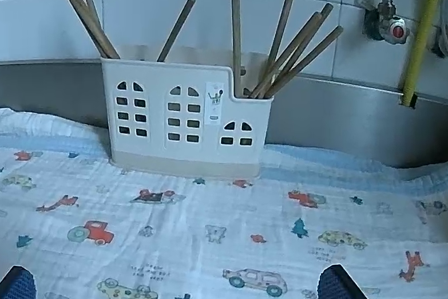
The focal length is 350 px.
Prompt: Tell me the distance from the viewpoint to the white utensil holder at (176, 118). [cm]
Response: It's roughly 39.3 cm from the lens.

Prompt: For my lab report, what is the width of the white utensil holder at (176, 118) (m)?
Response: Approximately 0.186 m.

